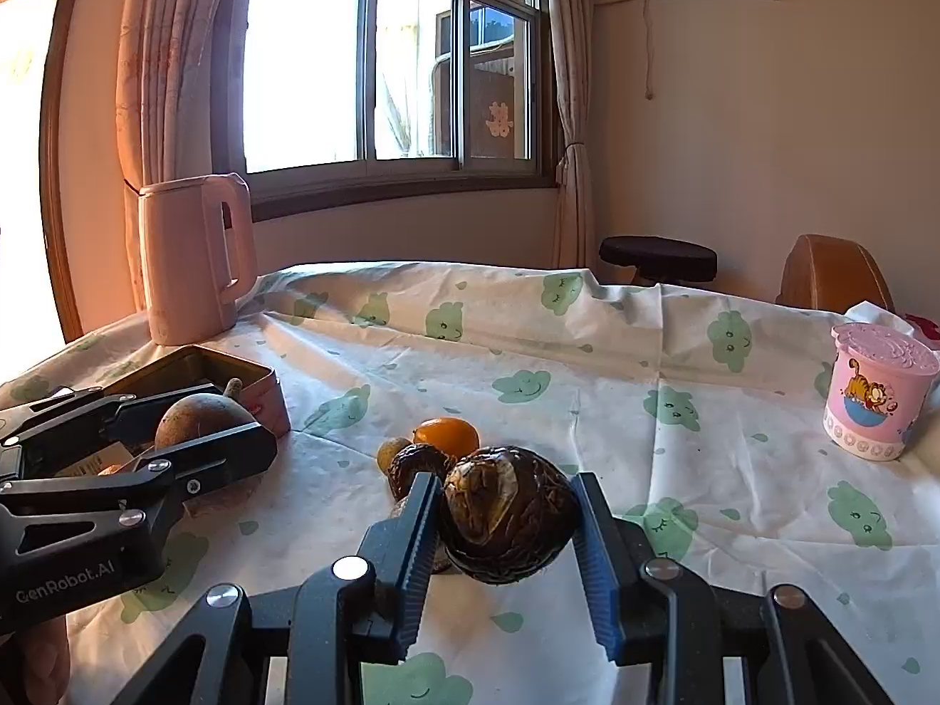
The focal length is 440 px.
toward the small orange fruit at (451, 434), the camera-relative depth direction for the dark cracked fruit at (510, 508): farther
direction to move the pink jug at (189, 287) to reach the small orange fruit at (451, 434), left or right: right
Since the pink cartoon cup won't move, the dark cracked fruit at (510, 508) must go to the right in the image to meet it.
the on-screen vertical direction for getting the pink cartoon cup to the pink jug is up
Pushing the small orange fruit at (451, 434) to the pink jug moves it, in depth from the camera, farther
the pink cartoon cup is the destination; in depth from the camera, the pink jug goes closer
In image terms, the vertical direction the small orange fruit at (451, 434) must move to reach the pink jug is up.
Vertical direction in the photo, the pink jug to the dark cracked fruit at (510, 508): down.
